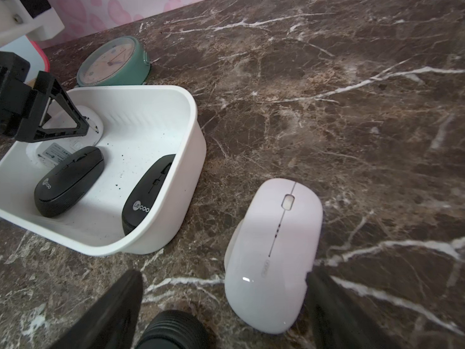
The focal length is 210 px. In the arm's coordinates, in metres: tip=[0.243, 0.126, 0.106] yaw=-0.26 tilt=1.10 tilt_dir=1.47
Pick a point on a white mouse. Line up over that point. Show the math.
White mouse: at (270, 254)
Where the gripper would land: (251, 295)
Gap right in the image ≈ 0.017 m
Gap up in the image ≈ 0.023 m
Image right, in the arm's axes = (cos(yaw), sin(yaw)) = (cos(-0.26), sin(-0.26)) = (0.966, -0.257)
Image up, in the arm's axes = (-sin(yaw), cos(yaw)) = (0.257, 0.966)
Move = gap right * image right + gap up * image up = 0.017 * (0.966, -0.257) + 0.023 * (0.257, 0.966) = (0.022, 0.018) m
Goal = tip + move = (0.243, 0.126) + (0.022, 0.018) = (0.265, 0.144) m
Distance to move = sqrt(0.022^2 + 0.018^2) = 0.028 m
Lined up before moving (within 0.02 m)? 0.028 >= 0.02, so no
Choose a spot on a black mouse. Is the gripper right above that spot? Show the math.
Black mouse: at (70, 179)
Where the gripper would land: (251, 295)
Gap right in the image ≈ -0.215 m
Gap up in the image ≈ 0.119 m
Image right, in the arm's axes = (cos(yaw), sin(yaw)) = (cos(-0.26), sin(-0.26)) = (0.966, -0.257)
Image up, in the arm's axes = (-sin(yaw), cos(yaw)) = (0.257, 0.966)
Move = gap right * image right + gap up * image up = -0.215 * (0.966, -0.257) + 0.119 * (0.257, 0.966) = (-0.177, 0.170) m
Goal = tip + move = (0.243, 0.126) + (-0.177, 0.170) = (0.066, 0.296) m
Distance to move = sqrt((-0.177)^2 + 0.170^2) = 0.245 m
Lined up (within 0.02 m)? 0.245 >= 0.02, so no
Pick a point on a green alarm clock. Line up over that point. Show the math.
Green alarm clock: at (118, 65)
Where the gripper would land: (251, 295)
Gap right in the image ≈ -0.196 m
Gap up in the image ≈ 0.314 m
Image right, in the arm's axes = (cos(yaw), sin(yaw)) = (cos(-0.26), sin(-0.26)) = (0.966, -0.257)
Image up, in the arm's axes = (-sin(yaw), cos(yaw)) = (0.257, 0.966)
Move = gap right * image right + gap up * image up = -0.196 * (0.966, -0.257) + 0.314 * (0.257, 0.966) = (-0.109, 0.354) m
Goal = tip + move = (0.243, 0.126) + (-0.109, 0.354) = (0.134, 0.480) m
Distance to move = sqrt((-0.109)^2 + 0.354^2) = 0.370 m
Lined up before moving (within 0.02 m)? 0.370 >= 0.02, so no
